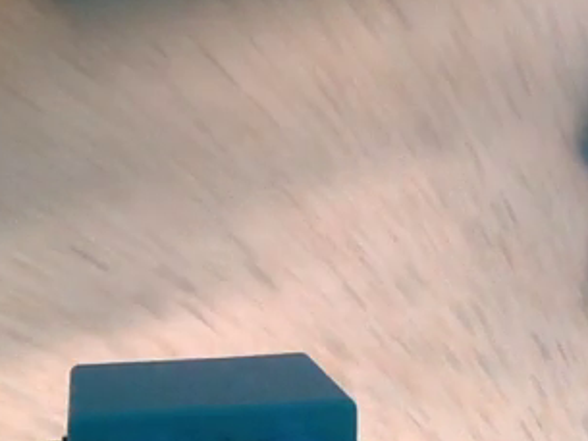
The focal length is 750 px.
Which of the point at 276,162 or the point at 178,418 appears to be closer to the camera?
the point at 178,418

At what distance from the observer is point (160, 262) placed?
0.659 ft

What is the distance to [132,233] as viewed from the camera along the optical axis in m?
0.20

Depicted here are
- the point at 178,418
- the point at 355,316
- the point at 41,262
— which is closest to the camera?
the point at 178,418

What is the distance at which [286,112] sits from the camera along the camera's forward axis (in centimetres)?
21.3

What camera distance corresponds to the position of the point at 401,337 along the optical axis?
217 millimetres

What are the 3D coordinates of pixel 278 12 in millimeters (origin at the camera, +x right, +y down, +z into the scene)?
(-5, -59, 214)

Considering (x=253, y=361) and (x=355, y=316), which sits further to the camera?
(x=355, y=316)

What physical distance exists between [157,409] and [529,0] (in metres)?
0.20

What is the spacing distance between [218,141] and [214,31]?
3.1cm

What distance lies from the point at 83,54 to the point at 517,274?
139 mm

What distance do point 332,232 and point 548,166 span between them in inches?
2.75

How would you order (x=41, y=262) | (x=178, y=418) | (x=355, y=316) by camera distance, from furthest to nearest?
(x=355, y=316) > (x=41, y=262) > (x=178, y=418)

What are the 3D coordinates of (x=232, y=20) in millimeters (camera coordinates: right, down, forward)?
(-18, -56, 210)

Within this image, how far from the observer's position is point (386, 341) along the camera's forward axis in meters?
0.22

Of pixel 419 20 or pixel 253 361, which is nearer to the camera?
pixel 253 361

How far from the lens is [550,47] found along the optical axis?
9.28 inches

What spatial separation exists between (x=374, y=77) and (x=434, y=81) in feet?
0.06

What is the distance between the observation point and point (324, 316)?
21.2cm

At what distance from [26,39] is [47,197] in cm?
4.3

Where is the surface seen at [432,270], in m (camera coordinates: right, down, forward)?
(0.039, 0.014, 0.221)

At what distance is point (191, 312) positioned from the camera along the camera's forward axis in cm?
20.2

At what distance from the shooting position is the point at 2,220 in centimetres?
19.1
